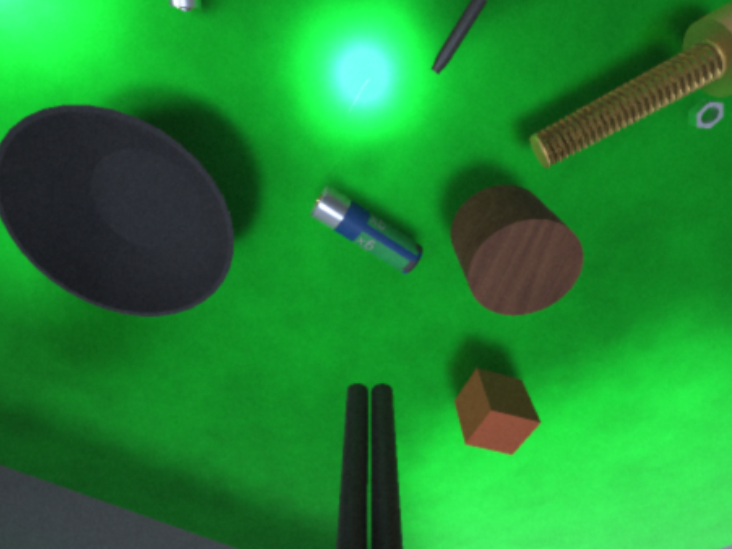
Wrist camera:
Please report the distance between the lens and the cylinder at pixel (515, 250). 20.5 cm
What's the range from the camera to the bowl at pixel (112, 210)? 24.0 cm
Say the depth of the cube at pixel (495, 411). 28.5 cm
